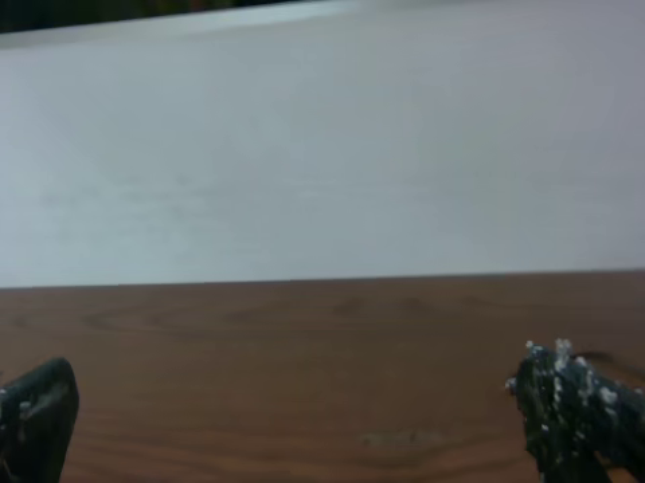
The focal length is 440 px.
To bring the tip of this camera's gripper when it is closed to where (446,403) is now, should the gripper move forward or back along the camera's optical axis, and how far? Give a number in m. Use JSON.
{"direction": "forward", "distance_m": 0.306}

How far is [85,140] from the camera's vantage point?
0.580 metres

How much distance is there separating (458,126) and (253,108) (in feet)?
0.878

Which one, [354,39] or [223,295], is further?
[223,295]

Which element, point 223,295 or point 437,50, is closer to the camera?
point 437,50

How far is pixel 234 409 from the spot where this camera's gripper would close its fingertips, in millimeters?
332

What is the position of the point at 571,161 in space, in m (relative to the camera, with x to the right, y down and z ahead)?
(0.322, -0.104, 0.592)

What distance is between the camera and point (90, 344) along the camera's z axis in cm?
49.8

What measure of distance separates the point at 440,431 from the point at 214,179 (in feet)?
1.362

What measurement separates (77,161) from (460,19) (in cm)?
53.8

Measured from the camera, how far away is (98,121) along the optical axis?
0.572 m

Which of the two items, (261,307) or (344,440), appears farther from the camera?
(261,307)

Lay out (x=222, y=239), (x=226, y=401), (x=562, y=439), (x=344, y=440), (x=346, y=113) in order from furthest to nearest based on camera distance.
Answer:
(x=222, y=239) → (x=346, y=113) → (x=226, y=401) → (x=344, y=440) → (x=562, y=439)

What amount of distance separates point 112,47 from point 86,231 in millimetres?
263

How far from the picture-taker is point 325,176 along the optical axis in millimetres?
596

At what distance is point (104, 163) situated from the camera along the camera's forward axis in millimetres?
590

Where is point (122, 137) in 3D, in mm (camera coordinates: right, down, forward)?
(-275, -144, 578)

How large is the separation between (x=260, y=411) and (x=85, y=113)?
46.0cm

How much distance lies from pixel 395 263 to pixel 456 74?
26.1 cm

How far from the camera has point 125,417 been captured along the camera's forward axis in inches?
15.14

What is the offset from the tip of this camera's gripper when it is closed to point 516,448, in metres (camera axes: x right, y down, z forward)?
(0.159, 0.128, 0.258)

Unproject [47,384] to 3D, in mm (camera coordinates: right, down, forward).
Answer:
(-55, 29, 83)

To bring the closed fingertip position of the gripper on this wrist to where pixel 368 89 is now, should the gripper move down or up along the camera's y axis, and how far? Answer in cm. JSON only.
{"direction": "up", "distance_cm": 22.9}

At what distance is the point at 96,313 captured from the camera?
0.567m

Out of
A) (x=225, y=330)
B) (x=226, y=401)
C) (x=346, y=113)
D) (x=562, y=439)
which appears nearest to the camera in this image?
(x=562, y=439)

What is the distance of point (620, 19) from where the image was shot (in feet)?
1.764

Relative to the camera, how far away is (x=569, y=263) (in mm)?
638
